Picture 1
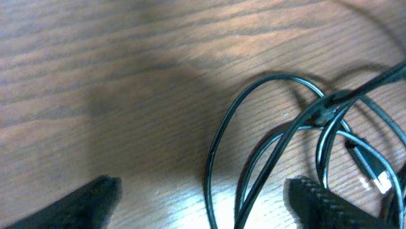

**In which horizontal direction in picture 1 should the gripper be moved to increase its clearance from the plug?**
left

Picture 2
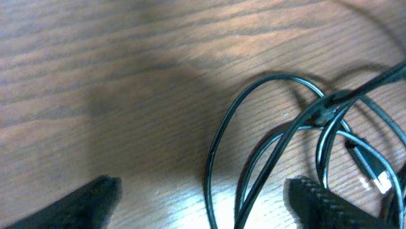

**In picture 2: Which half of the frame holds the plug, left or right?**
right

